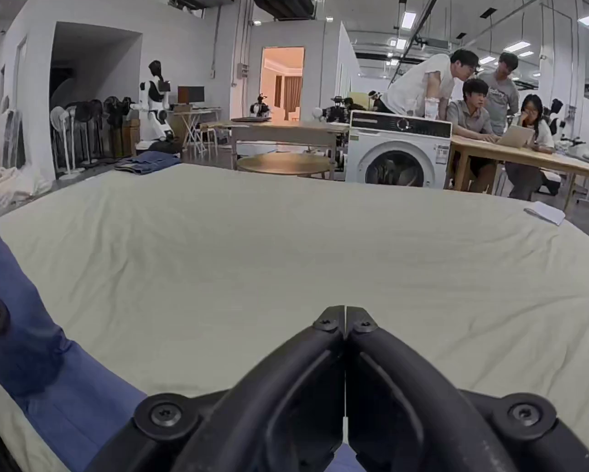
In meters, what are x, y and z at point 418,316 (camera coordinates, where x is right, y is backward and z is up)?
(0.173, -0.338, -0.123)

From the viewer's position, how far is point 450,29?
5.661 m

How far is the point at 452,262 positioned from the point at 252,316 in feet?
1.276

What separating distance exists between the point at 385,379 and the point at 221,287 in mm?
370

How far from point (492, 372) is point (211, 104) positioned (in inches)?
261.35

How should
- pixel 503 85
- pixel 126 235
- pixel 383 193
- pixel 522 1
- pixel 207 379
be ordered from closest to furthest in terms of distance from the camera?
pixel 207 379
pixel 126 235
pixel 383 193
pixel 503 85
pixel 522 1

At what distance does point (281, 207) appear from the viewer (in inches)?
28.23

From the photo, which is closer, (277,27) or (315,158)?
(315,158)

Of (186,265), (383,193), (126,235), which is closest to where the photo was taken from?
(186,265)

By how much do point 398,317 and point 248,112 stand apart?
673.2 centimetres

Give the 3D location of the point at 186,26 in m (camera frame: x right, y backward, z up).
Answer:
(-2.643, -4.164, 4.341)

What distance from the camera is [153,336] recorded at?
0.307 m

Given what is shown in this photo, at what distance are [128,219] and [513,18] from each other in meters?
9.016

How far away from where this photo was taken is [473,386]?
0.222m

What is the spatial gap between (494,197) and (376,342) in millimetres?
1087

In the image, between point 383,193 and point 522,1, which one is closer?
point 383,193

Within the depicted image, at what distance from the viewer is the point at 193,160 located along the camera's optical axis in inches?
152.55

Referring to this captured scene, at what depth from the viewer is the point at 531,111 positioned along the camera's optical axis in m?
1.329

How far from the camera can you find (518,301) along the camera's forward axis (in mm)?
323

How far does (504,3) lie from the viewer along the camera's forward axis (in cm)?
362.0

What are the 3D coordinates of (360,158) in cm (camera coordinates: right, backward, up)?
(36.5, -136.9, 42.9)

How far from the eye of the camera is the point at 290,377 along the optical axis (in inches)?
2.96
